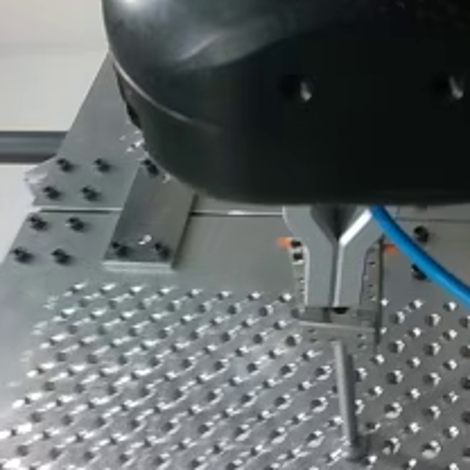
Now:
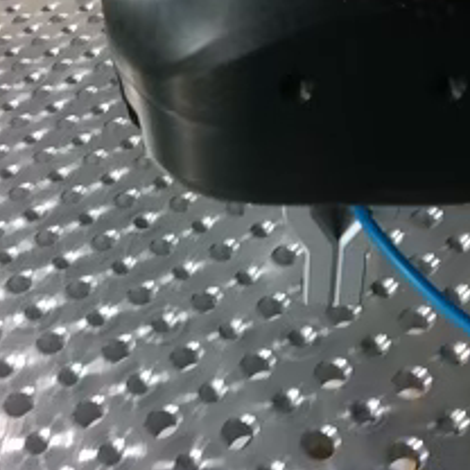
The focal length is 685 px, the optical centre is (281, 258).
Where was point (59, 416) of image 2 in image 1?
out of view
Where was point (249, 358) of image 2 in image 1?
out of view
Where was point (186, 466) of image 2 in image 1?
out of view
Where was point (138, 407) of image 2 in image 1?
out of view
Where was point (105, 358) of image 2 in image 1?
out of view
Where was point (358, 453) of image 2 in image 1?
out of view
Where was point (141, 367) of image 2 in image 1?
out of view
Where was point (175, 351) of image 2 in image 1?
out of view
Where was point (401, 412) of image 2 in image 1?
out of view
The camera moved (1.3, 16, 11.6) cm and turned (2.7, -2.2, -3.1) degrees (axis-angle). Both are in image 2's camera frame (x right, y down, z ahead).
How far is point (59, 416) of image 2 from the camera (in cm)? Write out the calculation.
Same point in image 1: out of view, so can't triangulate
Depth by eye ≈ 18.0 cm
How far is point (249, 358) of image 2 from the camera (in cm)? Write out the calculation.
Same point in image 1: out of view, so can't triangulate
Depth by eye ≈ 18.6 cm
